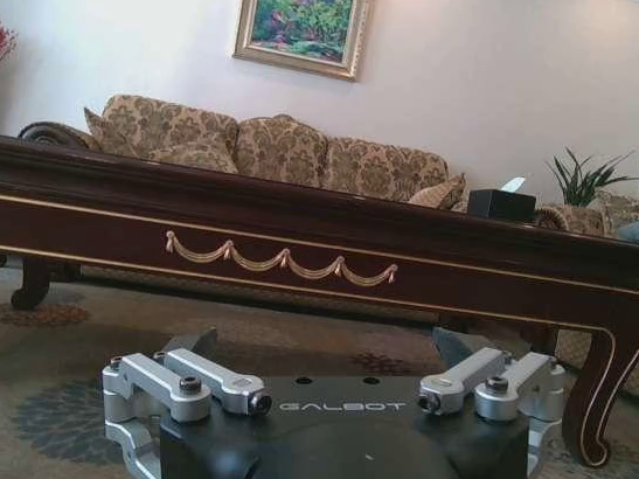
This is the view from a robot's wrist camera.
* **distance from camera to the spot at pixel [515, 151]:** 315cm.
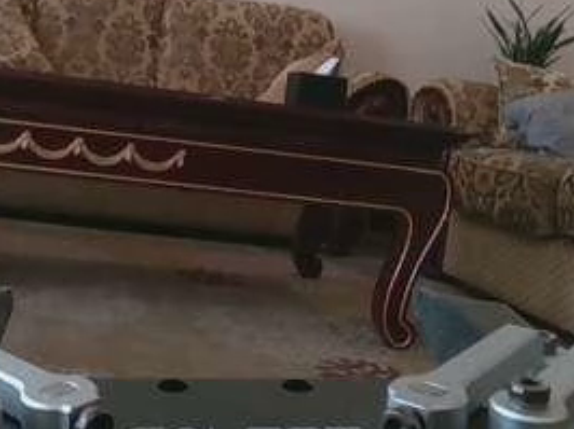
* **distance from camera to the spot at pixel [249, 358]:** 171cm.
